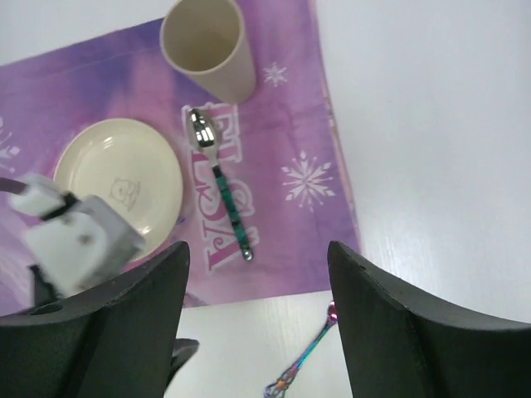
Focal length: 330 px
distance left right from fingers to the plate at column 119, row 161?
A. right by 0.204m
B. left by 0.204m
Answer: B.
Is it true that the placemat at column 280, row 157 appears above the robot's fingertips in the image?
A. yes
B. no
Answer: A.
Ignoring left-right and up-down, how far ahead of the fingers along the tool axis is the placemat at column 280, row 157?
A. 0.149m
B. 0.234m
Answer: B.
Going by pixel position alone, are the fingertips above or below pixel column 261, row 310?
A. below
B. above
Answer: B.
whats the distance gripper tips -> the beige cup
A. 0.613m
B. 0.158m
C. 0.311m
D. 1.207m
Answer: C.
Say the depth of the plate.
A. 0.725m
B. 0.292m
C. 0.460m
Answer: C.
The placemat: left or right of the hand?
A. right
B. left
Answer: A.
